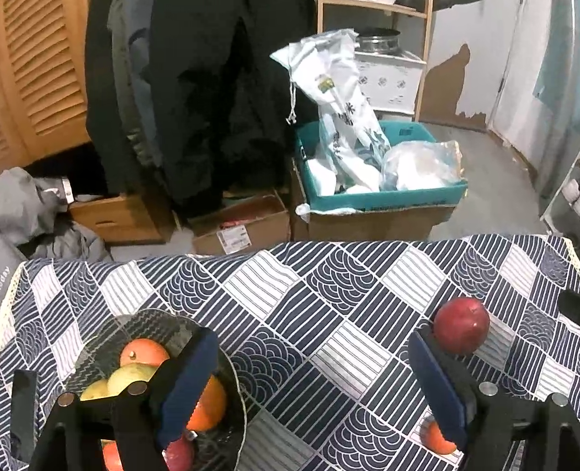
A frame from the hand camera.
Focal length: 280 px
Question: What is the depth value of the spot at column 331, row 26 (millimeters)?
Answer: approximately 712 millimeters

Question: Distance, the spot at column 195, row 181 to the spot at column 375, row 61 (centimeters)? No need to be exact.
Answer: approximately 52 centimeters

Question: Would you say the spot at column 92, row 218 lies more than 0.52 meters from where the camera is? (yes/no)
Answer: yes

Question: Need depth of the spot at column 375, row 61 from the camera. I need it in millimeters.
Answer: approximately 577 millimeters

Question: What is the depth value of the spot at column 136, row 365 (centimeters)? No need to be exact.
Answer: approximately 21 centimeters

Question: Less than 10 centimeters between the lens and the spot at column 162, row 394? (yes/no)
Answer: yes

